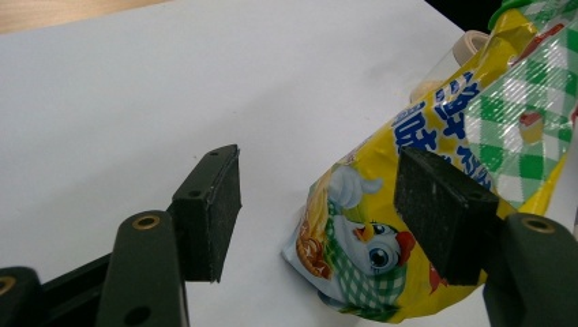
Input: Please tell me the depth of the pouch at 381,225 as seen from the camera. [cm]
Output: 15.4 centimeters
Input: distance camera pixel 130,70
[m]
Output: 0.264 meters
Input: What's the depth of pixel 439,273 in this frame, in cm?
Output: 7.8 centimeters
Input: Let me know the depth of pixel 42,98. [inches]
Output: 8.8 inches
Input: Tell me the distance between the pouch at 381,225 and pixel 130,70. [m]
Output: 0.249 meters
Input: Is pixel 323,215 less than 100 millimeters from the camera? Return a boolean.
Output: False
